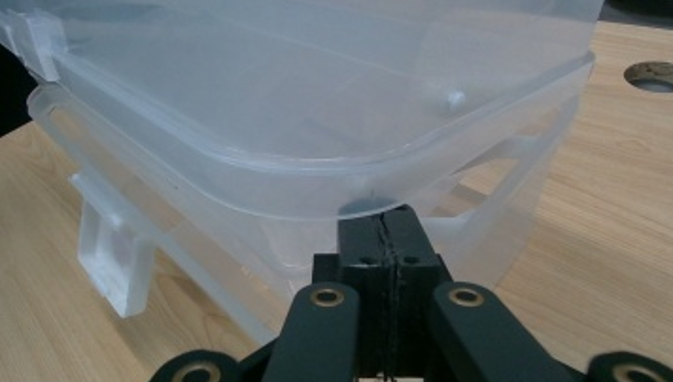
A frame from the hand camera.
Input: Which object, pixel column 33, row 292 or pixel column 397, row 254, has more distance to the camera?
Output: Ranking pixel column 33, row 292 and pixel column 397, row 254 by depth, the farther comes out as pixel column 33, row 292.
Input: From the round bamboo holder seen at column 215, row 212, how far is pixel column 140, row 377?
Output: The camera can't see the round bamboo holder from here.
Input: Between the latch seen at column 112, row 252 and pixel column 36, row 244, what's closest to the camera?
Output: Depth-wise, of the latch seen at column 112, row 252 and pixel column 36, row 244, the nearer is the latch seen at column 112, row 252.
Input: How far is pixel column 371, row 284 located from pixel column 621, row 331?
Output: The distance separating pixel column 371, row 284 and pixel column 621, row 331 is roughly 19.7 centimetres.
